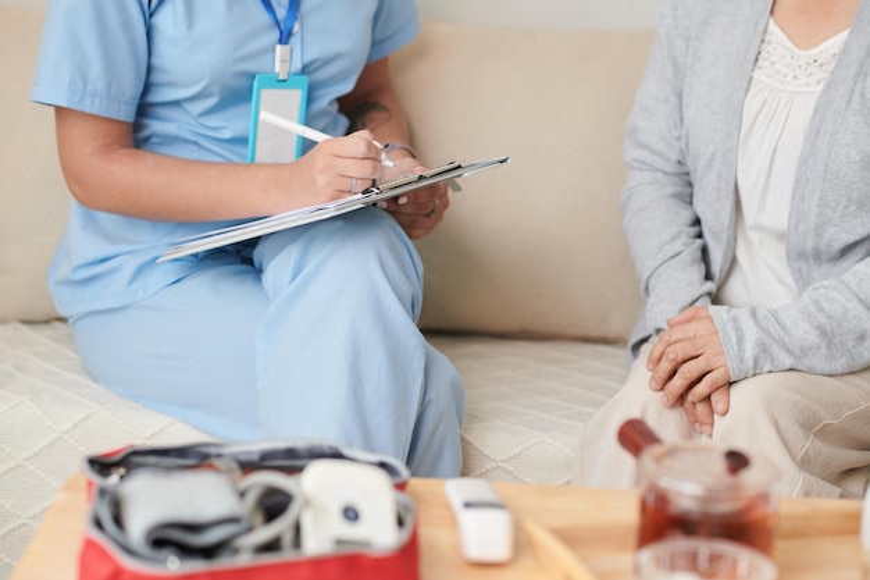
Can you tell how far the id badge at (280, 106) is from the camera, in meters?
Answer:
~1.788m.
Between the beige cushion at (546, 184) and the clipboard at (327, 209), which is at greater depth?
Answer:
The beige cushion.
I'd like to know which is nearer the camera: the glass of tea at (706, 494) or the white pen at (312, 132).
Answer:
The glass of tea.
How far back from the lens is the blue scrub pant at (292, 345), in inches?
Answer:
~62.9in.
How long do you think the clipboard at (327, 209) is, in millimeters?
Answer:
~308mm.
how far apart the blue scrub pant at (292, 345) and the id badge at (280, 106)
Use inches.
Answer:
~11.7in.
